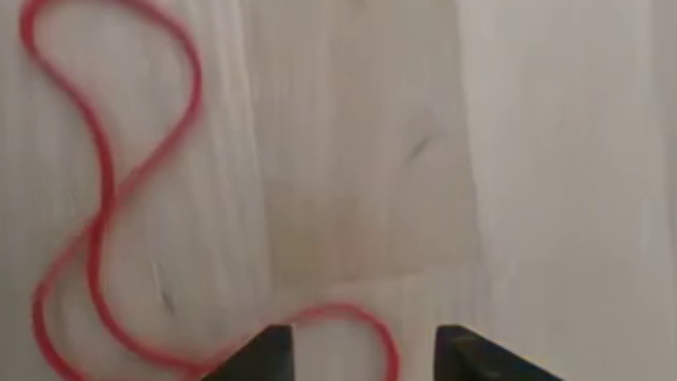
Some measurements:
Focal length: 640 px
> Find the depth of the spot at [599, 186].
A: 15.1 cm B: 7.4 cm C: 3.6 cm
A
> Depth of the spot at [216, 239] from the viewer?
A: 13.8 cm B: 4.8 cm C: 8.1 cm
A
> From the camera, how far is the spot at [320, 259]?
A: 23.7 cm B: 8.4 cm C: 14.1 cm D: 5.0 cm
C
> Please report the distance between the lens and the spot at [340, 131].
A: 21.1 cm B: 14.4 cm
B
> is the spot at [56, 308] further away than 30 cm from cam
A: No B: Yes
A
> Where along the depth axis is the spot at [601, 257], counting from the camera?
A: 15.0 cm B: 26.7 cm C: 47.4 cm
A
